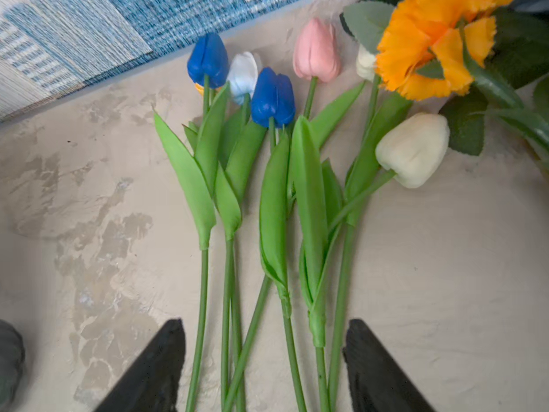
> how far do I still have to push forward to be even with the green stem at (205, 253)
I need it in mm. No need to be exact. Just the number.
108
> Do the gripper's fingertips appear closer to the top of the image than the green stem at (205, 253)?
No
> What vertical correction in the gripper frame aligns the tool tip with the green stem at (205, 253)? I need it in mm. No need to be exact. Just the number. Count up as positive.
-62
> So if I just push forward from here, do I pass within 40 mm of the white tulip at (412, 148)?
No
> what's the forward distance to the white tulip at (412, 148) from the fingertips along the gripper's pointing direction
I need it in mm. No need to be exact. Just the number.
96
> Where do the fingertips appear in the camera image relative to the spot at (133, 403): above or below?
Above
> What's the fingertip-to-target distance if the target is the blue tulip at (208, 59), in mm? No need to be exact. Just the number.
201
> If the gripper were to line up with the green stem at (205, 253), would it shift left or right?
left
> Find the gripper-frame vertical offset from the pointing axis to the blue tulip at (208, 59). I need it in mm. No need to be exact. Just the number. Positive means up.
53
